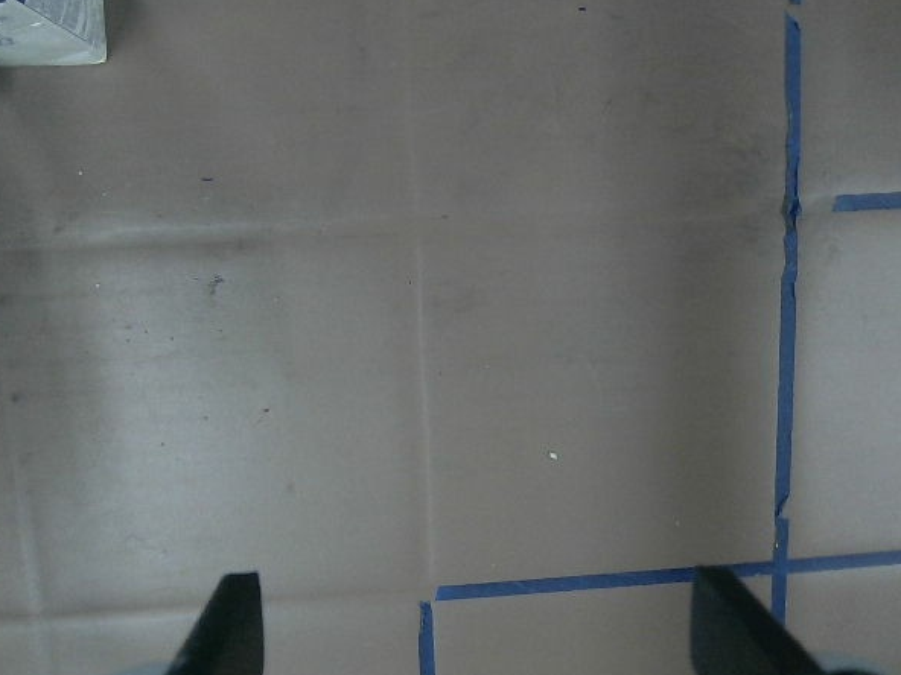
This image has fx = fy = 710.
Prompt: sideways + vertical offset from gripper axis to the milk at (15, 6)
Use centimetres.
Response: left: 18.8 centimetres, then up: 18.4 centimetres

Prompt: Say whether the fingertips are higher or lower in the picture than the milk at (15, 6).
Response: lower

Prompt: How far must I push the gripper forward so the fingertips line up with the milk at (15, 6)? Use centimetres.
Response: 16.1 centimetres

